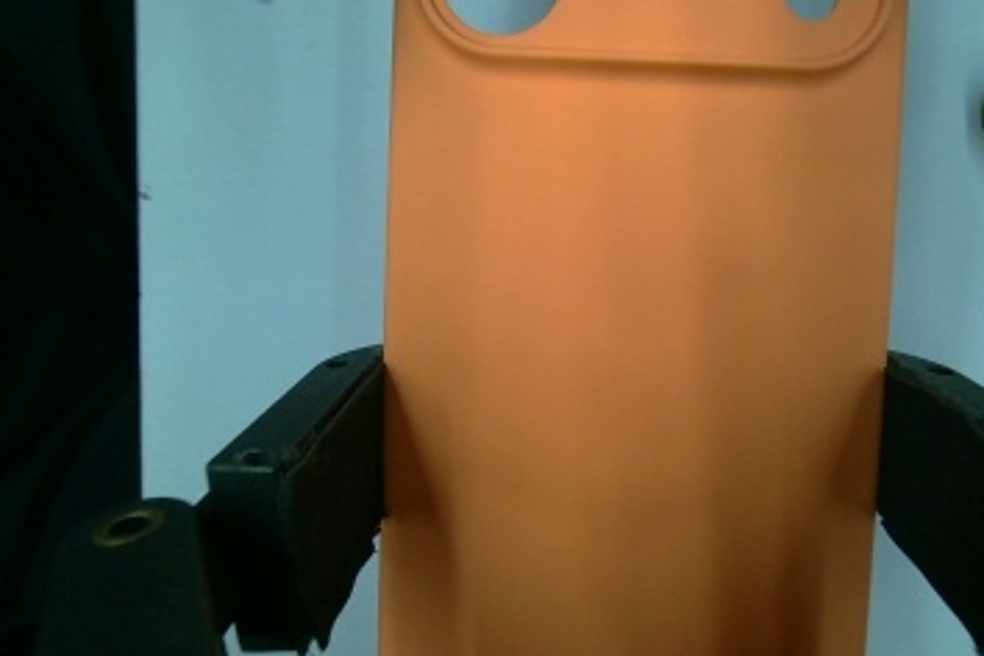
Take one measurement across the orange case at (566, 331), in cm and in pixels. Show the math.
True size ≈ 6.6 cm
Endpoints: (386, 328), (886, 338)
Size in pixels = √((886 − 386)² + (338 − 328)²) = 500 px
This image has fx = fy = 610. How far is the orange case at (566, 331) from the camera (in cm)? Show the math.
Depth = focal length × true size / size in pixels = 610 × 6.6 / 500 = 8.1 cm
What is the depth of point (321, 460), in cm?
6.4
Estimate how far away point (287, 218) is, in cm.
15.9
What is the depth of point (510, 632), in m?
0.079
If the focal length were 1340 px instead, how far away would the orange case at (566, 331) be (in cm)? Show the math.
Depth = focal length × true size / size in pixels = 1340 × 6.6 / 500 = 17.7 cm
